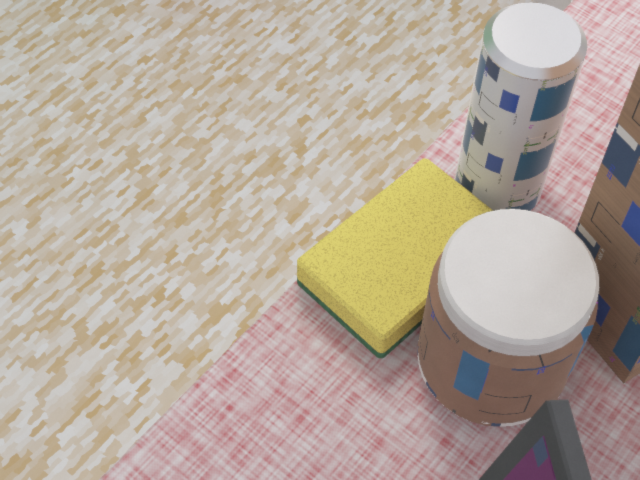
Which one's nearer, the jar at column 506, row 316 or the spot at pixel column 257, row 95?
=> The jar at column 506, row 316
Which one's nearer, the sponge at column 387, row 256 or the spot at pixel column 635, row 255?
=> The spot at pixel column 635, row 255
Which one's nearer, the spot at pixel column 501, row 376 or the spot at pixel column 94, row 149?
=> The spot at pixel column 501, row 376
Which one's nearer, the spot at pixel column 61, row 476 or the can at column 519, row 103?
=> The can at column 519, row 103
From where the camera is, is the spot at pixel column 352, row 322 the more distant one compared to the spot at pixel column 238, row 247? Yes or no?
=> No
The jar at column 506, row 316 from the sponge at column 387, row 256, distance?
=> About 114 mm
